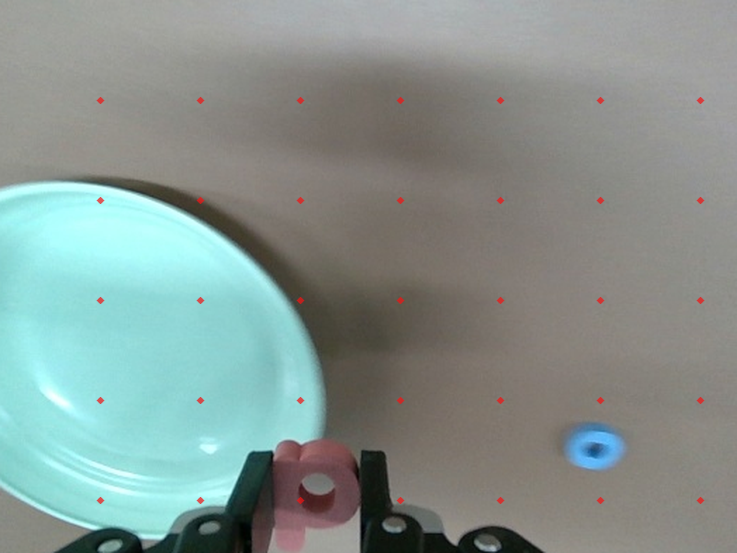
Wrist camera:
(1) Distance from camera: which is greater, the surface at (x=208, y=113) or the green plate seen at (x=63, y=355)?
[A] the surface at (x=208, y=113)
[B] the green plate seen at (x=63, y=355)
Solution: B
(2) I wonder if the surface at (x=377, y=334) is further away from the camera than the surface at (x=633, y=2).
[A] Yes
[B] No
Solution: A
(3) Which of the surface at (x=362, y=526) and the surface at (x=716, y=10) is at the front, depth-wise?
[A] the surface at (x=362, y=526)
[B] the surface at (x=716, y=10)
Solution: A
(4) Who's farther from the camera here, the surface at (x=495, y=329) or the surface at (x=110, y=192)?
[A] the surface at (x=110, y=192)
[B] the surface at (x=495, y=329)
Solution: B
